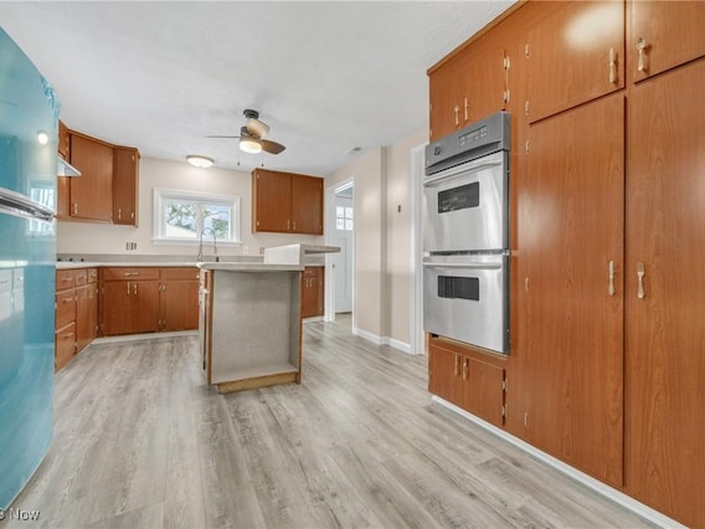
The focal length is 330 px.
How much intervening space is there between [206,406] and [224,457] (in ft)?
2.37

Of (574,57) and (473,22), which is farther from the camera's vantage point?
(473,22)

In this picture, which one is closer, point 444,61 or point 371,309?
point 444,61

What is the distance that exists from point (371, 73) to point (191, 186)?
12.0 feet

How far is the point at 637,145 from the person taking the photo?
1286 millimetres

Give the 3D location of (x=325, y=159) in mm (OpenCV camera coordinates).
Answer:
(-377, -1549, 4926)

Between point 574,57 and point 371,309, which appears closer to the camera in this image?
point 574,57

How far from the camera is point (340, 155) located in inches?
186

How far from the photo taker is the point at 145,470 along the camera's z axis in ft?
5.45

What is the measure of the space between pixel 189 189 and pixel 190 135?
132cm

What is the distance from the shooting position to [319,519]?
4.31ft

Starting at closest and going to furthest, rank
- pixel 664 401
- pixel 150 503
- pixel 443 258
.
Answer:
pixel 664 401 → pixel 150 503 → pixel 443 258

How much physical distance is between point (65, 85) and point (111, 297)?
2380mm

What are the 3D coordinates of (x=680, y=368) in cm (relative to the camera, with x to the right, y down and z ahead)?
(121, 38, 116)

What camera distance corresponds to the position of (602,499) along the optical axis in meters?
1.39

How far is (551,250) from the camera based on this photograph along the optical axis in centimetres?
161

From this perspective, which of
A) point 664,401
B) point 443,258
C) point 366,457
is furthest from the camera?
point 443,258

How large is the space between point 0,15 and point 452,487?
3639mm

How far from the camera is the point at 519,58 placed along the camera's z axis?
1.78 meters

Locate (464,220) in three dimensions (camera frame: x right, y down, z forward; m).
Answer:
(0.71, -0.28, 2.05)

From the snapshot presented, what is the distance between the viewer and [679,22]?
1166mm

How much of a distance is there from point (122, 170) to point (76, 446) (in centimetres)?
382

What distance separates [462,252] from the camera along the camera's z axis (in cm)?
208
